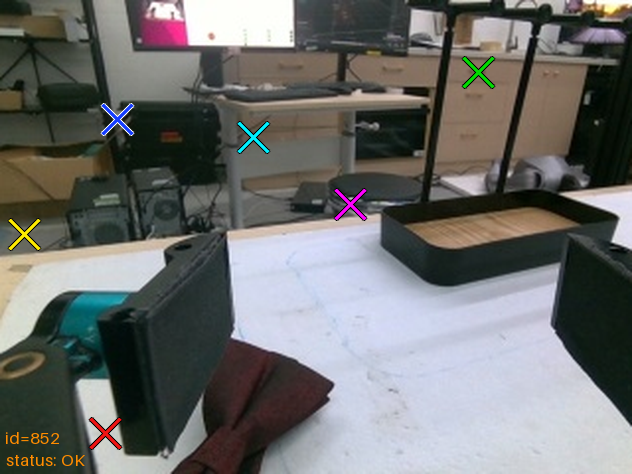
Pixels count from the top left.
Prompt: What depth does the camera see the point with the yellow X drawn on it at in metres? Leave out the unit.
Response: 1.99

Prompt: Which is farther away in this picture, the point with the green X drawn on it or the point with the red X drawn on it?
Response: point with the green X drawn on it

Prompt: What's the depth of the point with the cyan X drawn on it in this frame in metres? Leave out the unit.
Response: 2.49

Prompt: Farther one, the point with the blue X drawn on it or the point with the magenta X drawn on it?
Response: point with the blue X drawn on it

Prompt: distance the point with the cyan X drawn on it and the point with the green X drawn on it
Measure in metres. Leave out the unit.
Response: 1.63

